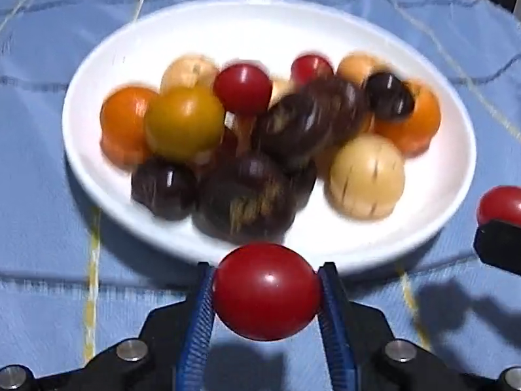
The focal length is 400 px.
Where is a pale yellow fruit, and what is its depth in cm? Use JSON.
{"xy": [366, 176], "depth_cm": 19.4}
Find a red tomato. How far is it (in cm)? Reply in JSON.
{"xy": [266, 291], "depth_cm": 10.4}
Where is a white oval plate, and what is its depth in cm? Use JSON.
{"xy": [440, 203], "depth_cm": 19.9}
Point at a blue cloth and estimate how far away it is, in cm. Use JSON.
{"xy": [8, 217], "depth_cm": 19.5}
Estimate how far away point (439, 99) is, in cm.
26.5
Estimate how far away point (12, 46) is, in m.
0.316
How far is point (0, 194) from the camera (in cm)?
20.4
